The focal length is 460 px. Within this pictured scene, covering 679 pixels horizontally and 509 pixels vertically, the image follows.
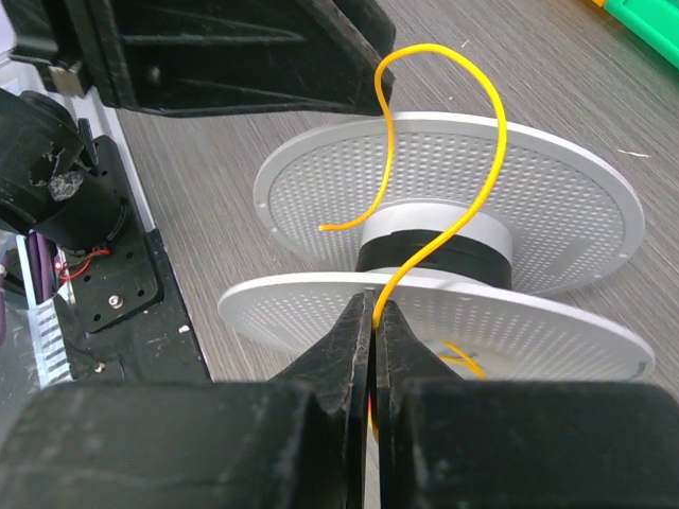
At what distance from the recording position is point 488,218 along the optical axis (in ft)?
0.642

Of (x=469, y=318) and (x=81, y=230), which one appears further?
(x=81, y=230)

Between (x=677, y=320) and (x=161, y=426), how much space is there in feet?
1.156

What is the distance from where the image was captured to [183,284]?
39.6cm

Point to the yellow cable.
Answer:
(501, 123)

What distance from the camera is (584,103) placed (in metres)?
0.372

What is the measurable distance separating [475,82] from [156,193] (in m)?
0.312

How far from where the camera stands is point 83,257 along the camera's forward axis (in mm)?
413

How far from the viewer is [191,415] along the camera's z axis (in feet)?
0.112

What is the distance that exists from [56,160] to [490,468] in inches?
14.68

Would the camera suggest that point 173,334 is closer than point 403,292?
No

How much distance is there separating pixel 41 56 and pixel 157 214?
0.314m

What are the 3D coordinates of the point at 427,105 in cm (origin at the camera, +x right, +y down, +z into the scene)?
(8.0, -13.5, 40.9)

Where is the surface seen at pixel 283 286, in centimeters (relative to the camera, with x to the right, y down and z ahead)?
(-2.0, 1.2, 16.9)

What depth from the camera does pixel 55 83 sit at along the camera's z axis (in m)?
0.135

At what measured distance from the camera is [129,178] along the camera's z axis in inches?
18.01

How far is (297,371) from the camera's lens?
0.088m

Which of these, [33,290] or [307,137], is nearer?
[307,137]
